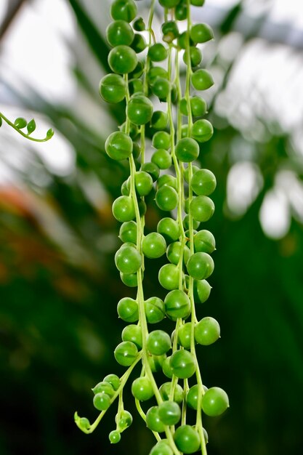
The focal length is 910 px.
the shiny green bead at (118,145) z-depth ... 249 millimeters
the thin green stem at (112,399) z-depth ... 241 millimeters
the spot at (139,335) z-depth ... 248 millimeters
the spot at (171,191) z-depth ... 257 millimeters
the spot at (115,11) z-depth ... 256 millimeters
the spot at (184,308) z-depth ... 239 millimeters
